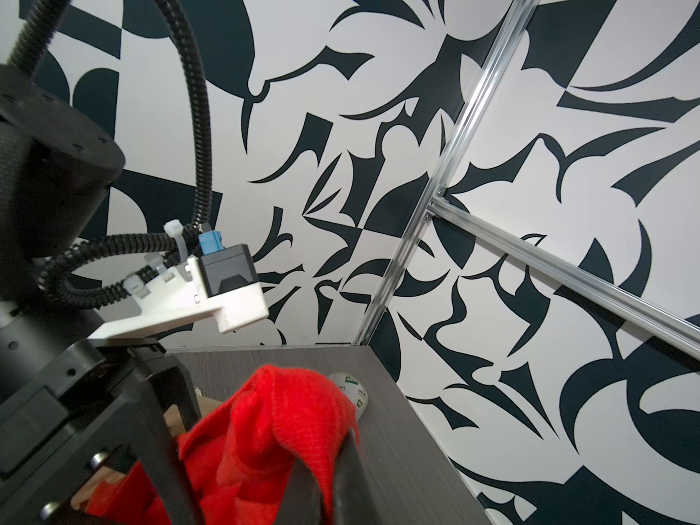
<question>In this image, is the spot at x=379, y=484 over 36 cm away from the camera? (Y/N)</question>
<answer>Y</answer>
<question>How much farther from the viewer is the spot at x=350, y=17 than the spot at x=96, y=423? Tell me briefly.</question>
<answer>37.6 cm farther.</answer>
<question>Checking: how far is the spot at x=55, y=410 from the spot at x=494, y=30? Tell me briefly.</question>
<answer>approx 82.0 cm</answer>
<question>Estimate depth: the spot at x=411, y=477. Tell me briefly.</question>
<answer>The spot at x=411, y=477 sits about 53.2 cm away.</answer>
<question>farther from camera: the spot at x=491, y=450 or the spot at x=55, y=410? Tell me briefly.</question>
<answer>the spot at x=491, y=450</answer>
